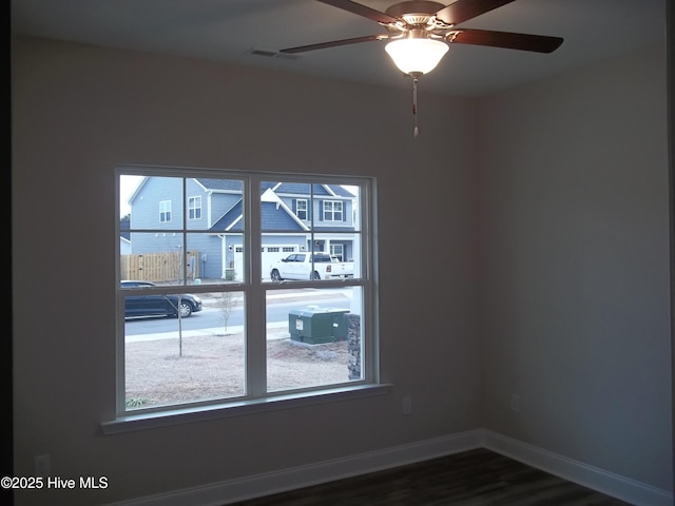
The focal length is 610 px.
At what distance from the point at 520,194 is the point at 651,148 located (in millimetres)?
1023

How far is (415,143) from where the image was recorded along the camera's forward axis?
445 cm

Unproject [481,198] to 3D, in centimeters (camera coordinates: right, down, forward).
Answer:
(112, -42, 473)

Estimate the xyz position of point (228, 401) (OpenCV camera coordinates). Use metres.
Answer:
(-0.68, 0.93, 3.80)

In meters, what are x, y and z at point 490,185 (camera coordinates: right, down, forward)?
(1.17, -0.52, 4.64)

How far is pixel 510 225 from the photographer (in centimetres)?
448

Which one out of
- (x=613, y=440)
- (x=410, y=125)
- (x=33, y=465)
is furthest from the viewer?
(x=410, y=125)

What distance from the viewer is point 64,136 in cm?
330

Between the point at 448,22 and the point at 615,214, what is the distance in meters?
1.93

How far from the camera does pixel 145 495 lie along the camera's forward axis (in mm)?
3463

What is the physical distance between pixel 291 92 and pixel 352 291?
1428 millimetres

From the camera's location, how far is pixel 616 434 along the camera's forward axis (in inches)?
147

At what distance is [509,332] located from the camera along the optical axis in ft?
14.8

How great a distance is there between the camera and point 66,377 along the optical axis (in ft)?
10.8

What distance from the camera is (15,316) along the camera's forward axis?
3.17 meters

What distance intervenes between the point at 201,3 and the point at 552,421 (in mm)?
3404

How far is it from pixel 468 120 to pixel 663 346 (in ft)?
7.08

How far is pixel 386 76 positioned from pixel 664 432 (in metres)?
2.75

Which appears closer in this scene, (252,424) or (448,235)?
(252,424)

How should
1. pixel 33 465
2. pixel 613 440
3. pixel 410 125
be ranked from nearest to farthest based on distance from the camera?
pixel 33 465 → pixel 613 440 → pixel 410 125

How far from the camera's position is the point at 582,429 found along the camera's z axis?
13.0 ft
